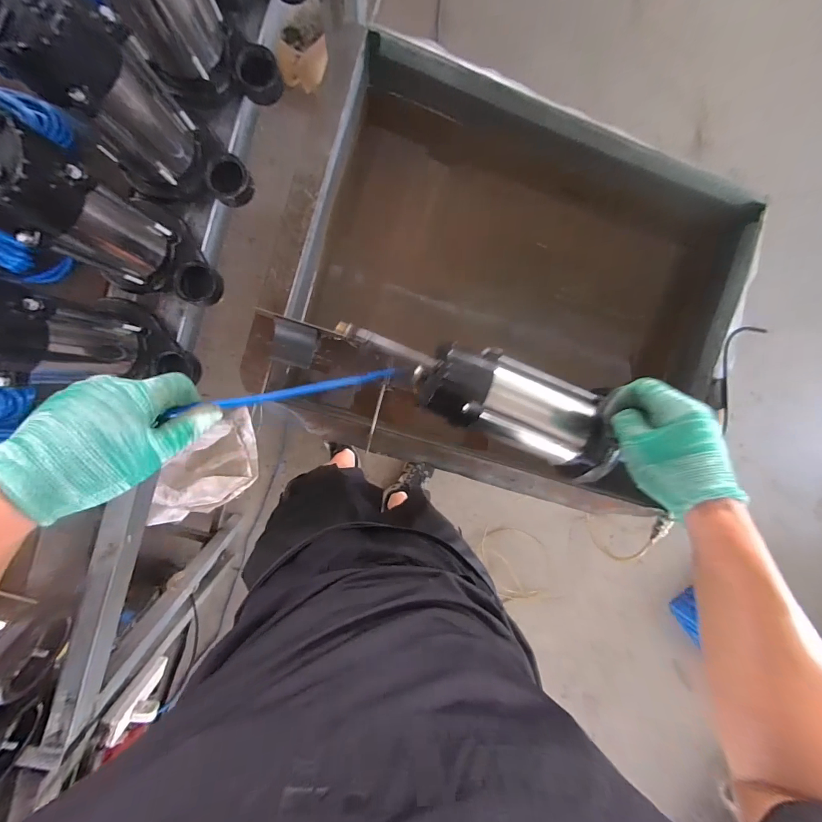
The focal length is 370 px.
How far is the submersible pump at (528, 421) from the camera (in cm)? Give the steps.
Edges: (421, 367), (617, 457)
Real size ~ 26.9 cm
Size in the image = sqrt((617 - 421)**2 + (457 - 367)**2) = 216 px
Distance from the camera = focal length * real size / size in the image = 370 * 26.9 / 216 = 46.1 cm
